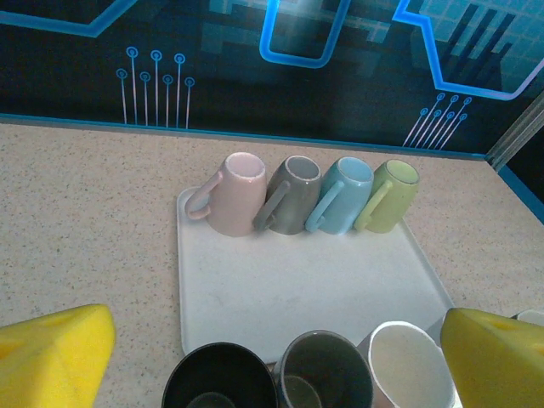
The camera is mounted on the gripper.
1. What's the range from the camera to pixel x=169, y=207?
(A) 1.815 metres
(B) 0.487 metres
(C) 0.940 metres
(B) 0.487 metres
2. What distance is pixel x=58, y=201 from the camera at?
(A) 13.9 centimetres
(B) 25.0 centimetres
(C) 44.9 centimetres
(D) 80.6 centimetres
(C) 44.9 centimetres
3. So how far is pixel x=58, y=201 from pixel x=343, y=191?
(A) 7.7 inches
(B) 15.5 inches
(B) 15.5 inches
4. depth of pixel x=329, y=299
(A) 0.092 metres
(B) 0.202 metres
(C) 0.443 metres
(C) 0.443 metres
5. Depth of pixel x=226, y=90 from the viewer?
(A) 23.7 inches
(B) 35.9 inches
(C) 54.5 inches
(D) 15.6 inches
(A) 23.7 inches
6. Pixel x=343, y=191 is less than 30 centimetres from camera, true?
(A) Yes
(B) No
(B) No
